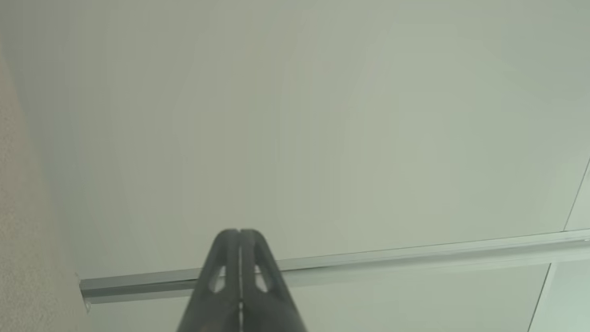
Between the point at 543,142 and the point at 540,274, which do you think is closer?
the point at 543,142

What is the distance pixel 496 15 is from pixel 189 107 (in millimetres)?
387

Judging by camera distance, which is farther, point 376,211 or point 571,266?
point 571,266

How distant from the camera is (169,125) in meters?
0.49

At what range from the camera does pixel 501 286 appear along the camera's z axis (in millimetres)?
675

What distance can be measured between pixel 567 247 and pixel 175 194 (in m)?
0.62

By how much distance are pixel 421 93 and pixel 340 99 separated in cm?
10.1

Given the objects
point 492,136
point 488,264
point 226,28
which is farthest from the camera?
point 488,264

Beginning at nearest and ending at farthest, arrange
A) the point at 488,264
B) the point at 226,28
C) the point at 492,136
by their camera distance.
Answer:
the point at 226,28, the point at 492,136, the point at 488,264

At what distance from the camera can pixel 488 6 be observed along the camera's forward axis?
498 millimetres

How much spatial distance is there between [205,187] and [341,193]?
18.4cm

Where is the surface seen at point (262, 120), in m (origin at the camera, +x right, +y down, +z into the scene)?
(-0.042, -0.057, 0.503)

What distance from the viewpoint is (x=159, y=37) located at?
18.14 inches

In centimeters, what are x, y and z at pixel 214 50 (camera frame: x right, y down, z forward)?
(-9.7, -13.8, 46.9)

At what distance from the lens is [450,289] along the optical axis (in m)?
0.66

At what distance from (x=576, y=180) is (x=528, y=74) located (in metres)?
0.19

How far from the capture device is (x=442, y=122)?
50.5cm

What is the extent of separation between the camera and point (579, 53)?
1.750 ft

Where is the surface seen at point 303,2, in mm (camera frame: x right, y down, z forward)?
(9, -191, 471)

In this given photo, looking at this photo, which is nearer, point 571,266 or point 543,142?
point 543,142

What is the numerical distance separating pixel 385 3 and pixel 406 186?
0.753 ft

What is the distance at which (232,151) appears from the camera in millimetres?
513

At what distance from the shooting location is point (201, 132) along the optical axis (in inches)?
19.74
